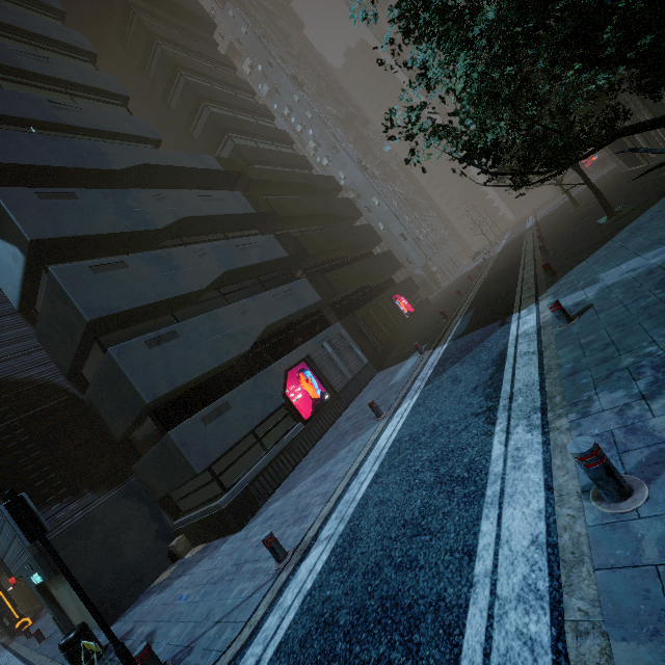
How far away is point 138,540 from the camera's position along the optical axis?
11070mm

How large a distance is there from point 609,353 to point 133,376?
36.5 feet

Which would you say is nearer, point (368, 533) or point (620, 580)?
point (620, 580)

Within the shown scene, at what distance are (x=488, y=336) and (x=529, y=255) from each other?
1210 cm

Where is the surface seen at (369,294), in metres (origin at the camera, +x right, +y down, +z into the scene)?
(2.89, -2.97, 26.06)

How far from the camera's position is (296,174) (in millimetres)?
25547

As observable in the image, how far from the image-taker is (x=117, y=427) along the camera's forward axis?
11.3 meters

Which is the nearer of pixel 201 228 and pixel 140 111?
pixel 201 228

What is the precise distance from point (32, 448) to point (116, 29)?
3188 cm

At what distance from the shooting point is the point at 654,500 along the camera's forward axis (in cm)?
275

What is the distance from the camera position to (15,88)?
13.9 meters

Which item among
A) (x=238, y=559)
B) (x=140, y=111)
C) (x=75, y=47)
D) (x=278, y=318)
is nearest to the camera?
(x=238, y=559)

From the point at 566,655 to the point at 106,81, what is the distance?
25.4 meters

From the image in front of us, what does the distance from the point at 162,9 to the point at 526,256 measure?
113ft

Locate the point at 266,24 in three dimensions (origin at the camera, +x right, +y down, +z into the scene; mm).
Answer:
(-11664, -54465, 58781)

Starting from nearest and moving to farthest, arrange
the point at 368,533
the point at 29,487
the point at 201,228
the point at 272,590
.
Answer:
1. the point at 368,533
2. the point at 272,590
3. the point at 29,487
4. the point at 201,228

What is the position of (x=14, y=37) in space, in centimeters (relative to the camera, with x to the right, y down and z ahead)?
(-1452, -1343, 1516)

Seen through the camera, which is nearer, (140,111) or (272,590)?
(272,590)

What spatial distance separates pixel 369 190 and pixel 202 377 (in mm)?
40184

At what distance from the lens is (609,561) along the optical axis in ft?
8.44

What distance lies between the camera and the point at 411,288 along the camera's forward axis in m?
28.8

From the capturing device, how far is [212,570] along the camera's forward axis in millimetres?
8148

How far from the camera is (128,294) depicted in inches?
432
